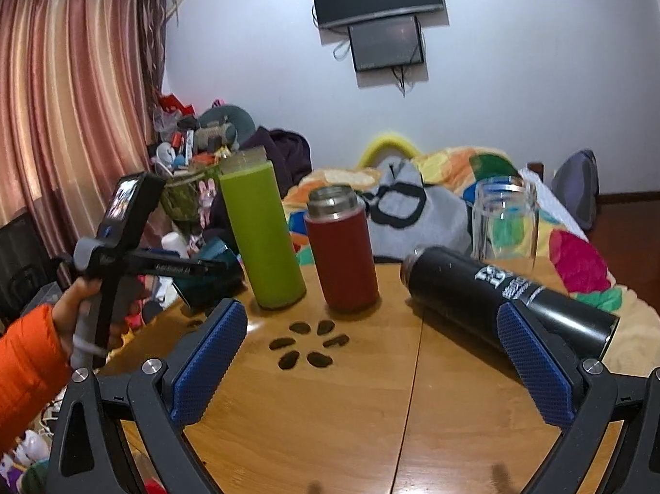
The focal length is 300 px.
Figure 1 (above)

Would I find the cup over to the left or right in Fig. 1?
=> right
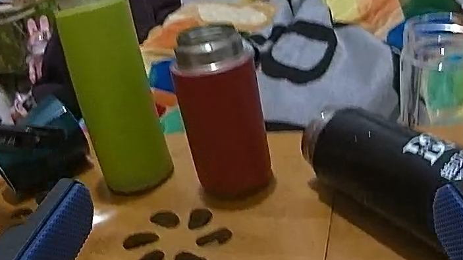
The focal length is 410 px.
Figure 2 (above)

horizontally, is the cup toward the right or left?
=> right
